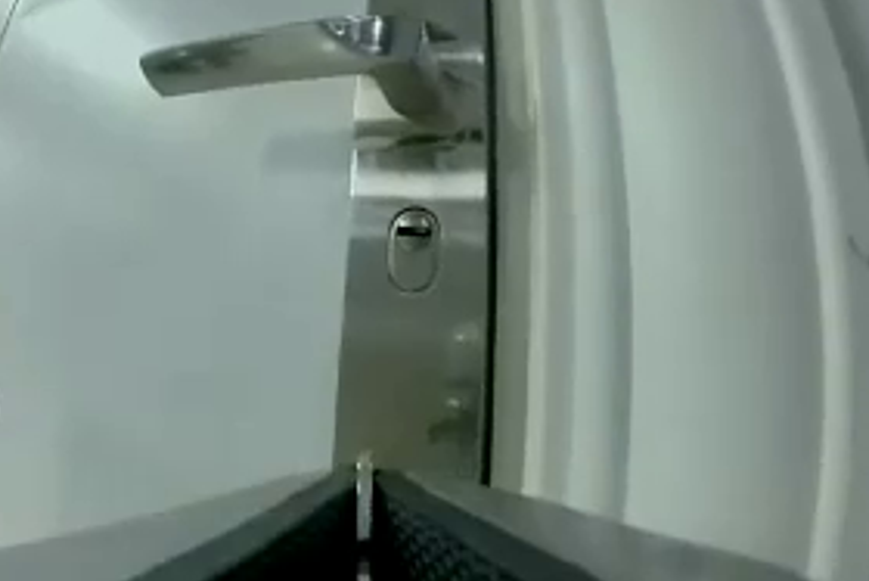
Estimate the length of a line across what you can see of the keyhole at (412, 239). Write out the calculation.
True size ≈ 4.0 cm
Edges: (412, 206), (412, 293)
Apparent size = 293 - 206 = 87 px
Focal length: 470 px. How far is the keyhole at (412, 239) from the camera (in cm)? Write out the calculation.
Distance from the camera = focal length · true size / apparent size = 470 · 4.0 / 87 = 21.6 cm
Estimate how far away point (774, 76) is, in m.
0.135
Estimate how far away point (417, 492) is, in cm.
9.6
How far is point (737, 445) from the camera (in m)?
0.125
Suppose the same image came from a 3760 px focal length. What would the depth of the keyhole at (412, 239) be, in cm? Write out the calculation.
Distance from the camera = focal length · true size / apparent size = 3760 · 4.0 / 87 = 172.9 cm
